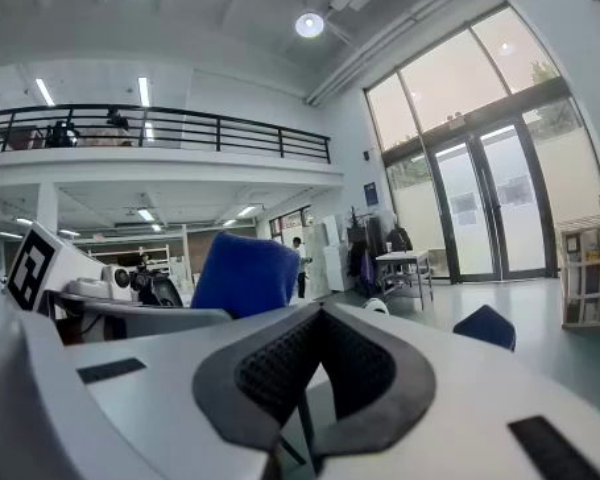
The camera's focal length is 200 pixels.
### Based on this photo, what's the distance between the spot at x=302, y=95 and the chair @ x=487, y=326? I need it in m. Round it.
~5.3 m

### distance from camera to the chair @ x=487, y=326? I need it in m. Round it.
~0.6 m

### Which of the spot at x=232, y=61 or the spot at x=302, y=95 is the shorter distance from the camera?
the spot at x=232, y=61

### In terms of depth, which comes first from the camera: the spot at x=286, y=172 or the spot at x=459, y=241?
the spot at x=459, y=241

